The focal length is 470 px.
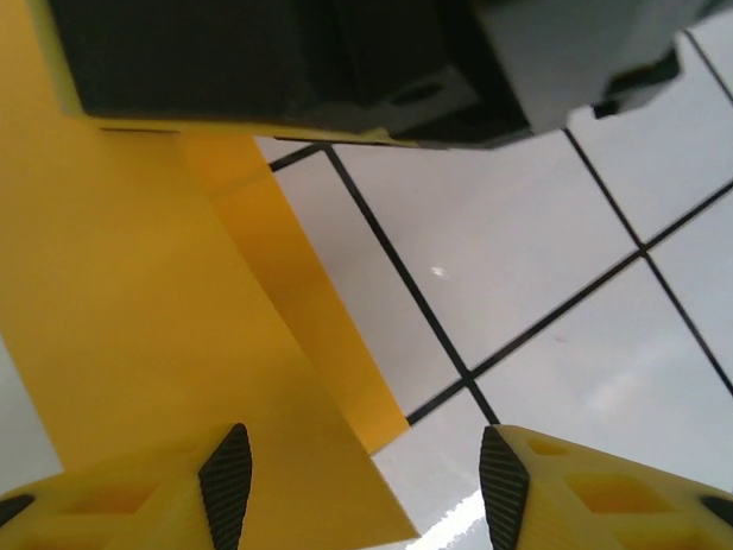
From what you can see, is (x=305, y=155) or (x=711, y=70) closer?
(x=305, y=155)

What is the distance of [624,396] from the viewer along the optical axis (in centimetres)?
18.4

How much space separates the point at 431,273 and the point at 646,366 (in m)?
0.098

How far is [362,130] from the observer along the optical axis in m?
0.064

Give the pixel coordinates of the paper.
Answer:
(137,309)

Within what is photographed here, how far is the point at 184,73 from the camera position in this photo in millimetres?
50

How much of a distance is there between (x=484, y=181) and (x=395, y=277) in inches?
2.20

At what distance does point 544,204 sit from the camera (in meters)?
0.193

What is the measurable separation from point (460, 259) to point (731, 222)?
0.140m

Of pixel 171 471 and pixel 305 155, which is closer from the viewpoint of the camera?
pixel 171 471

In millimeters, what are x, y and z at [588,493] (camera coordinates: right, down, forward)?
(33, 33, 70)

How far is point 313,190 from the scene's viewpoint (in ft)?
0.552

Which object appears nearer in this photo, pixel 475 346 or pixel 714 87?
pixel 475 346

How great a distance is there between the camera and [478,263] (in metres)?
0.179

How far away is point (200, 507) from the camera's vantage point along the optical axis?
67 mm

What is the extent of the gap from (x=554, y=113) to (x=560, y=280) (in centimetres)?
13.5

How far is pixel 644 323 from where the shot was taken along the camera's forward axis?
19.3 cm

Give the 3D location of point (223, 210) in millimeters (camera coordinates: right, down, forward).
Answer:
(-48, -22, 159)
